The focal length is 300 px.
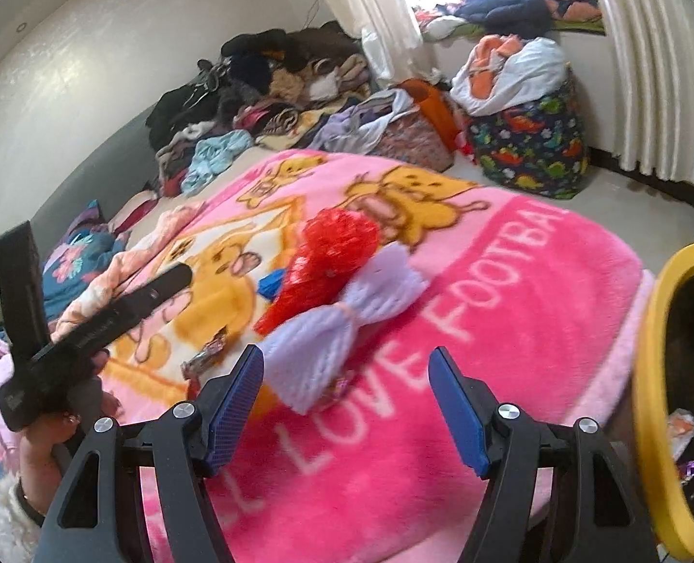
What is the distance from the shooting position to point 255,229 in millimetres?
491

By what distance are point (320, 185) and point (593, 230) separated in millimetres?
411

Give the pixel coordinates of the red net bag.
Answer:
[329,259]

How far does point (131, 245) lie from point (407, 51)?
1.707 m

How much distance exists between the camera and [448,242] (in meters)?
0.290

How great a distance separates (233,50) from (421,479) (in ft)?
6.375

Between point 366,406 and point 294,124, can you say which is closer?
point 366,406

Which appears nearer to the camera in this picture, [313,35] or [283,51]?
[283,51]

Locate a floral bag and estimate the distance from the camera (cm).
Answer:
(416, 139), 124.4 cm

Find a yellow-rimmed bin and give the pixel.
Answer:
(658, 395)

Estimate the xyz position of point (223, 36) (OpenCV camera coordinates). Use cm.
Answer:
(-95.9, -189.6, 155.9)

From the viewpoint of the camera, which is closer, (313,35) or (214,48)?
(313,35)

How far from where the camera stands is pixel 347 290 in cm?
22.9

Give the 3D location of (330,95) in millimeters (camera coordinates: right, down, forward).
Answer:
(-92, -1042, 1431)

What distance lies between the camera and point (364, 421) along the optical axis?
18.8 centimetres

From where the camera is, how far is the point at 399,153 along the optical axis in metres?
1.235

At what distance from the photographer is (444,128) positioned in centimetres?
136.9

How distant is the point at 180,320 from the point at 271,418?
0.704ft

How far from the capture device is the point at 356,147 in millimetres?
1215

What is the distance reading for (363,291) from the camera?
22.6 cm
